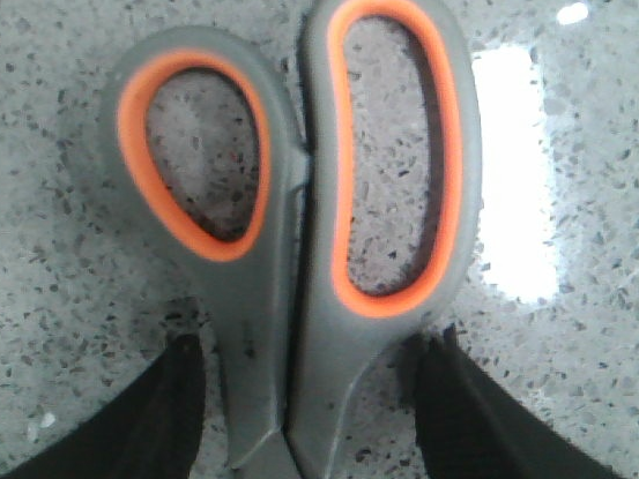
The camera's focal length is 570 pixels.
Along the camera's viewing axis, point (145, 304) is 0.131 m out.
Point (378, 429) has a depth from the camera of 0.133 m.
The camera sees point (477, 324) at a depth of 0.127 m.
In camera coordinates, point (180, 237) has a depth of 0.117 m.
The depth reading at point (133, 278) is 0.130 m.
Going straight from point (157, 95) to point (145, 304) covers 0.047 m.
